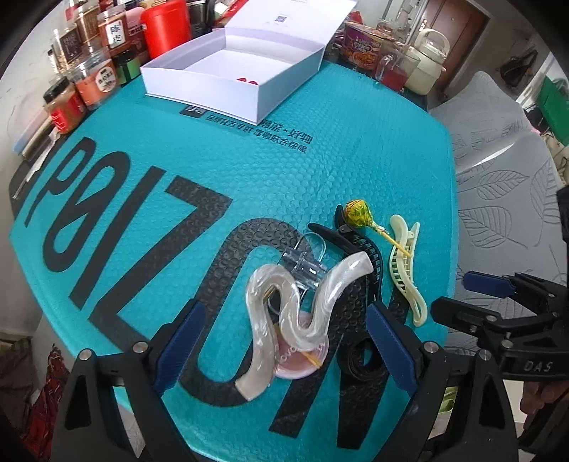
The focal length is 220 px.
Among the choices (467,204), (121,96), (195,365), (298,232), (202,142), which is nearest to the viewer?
(195,365)

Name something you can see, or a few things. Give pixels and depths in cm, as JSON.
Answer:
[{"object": "open white box", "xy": [228, 71], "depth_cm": 28.7}, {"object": "pink round lollipop", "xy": [302, 363], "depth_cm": 14.9}, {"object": "pearly white wavy hair clip", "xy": [295, 320], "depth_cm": 13.0}]

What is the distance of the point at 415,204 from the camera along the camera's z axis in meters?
0.231

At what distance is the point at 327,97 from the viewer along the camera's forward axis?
28.9 centimetres

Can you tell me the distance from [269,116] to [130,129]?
201mm

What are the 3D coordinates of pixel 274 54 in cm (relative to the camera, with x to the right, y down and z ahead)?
(-1.8, -36.8, 31.8)

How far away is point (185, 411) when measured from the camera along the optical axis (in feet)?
0.414

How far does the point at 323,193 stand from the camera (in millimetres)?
218

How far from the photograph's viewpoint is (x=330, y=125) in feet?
0.854

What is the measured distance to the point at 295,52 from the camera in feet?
0.982

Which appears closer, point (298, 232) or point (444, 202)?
point (298, 232)

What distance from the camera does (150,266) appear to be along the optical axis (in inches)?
6.63

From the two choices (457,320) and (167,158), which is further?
(167,158)

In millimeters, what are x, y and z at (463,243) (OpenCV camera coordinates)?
(331, 5, 301)

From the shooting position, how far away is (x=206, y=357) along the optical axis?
0.149m

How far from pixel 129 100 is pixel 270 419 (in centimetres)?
47.9

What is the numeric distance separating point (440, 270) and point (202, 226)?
0.843ft

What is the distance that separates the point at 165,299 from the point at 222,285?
0.052 metres
